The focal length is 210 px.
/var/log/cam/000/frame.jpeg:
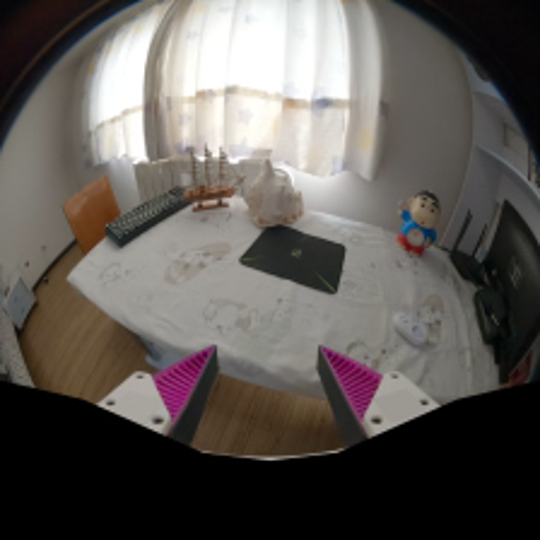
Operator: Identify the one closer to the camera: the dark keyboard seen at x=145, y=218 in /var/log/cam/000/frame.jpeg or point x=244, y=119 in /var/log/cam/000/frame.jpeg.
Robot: The dark keyboard seen at x=145, y=218 in /var/log/cam/000/frame.jpeg, by the look of it.
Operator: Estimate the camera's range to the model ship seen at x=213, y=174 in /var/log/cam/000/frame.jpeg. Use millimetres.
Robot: Maybe 665 mm.
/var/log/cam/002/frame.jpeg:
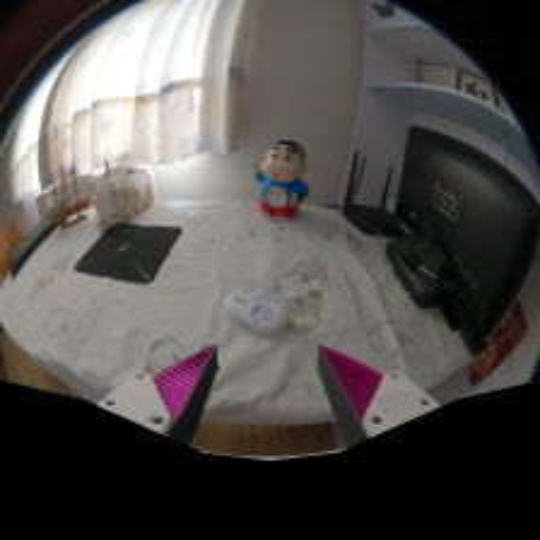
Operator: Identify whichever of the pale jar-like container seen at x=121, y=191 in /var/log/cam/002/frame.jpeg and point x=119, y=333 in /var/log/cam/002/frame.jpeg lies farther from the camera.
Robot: Looks like the pale jar-like container seen at x=121, y=191 in /var/log/cam/002/frame.jpeg.
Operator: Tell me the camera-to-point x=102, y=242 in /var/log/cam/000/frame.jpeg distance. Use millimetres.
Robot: 554 mm.
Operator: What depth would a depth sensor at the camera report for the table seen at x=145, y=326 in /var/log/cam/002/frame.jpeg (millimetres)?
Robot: I'd say 283 mm.
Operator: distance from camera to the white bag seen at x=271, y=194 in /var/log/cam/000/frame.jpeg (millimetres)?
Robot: It's roughly 601 mm from the lens.
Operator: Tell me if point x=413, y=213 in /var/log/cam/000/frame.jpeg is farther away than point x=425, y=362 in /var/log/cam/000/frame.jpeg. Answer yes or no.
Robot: Yes
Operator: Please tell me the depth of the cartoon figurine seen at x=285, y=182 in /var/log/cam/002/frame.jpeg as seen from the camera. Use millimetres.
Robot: 511 mm from the camera.
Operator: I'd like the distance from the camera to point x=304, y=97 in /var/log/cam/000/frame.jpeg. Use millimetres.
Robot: 588 mm, roughly.
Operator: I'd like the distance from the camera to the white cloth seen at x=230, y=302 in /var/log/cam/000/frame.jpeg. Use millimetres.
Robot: Roughly 439 mm from the viewpoint.
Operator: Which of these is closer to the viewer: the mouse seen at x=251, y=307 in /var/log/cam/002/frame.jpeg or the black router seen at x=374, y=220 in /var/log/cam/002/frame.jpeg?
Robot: Looks like the mouse.
